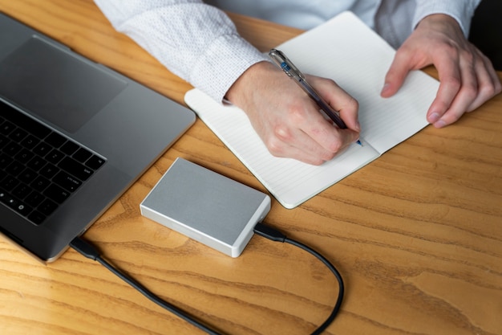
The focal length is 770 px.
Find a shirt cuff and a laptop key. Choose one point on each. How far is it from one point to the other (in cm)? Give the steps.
Shirt cuff: pixel (224, 65), depth ~ 81.1 cm
Laptop key: pixel (75, 168), depth ~ 73.9 cm
Offset in the image plane ~ 17.6 cm
Depth offset = 81.1 - 73.9 = 7.2 cm
Straight-line distance = sqrt(offset in the image plane**2 + depth offset**2) = sqrt(17.6**2 + 7.2**2) = 19.0 cm
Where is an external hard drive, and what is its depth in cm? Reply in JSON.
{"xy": [206, 207], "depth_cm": 70.7}
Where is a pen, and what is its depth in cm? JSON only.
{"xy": [305, 86], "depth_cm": 73.7}
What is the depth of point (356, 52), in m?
0.853
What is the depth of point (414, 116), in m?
0.798
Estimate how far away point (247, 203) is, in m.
0.714
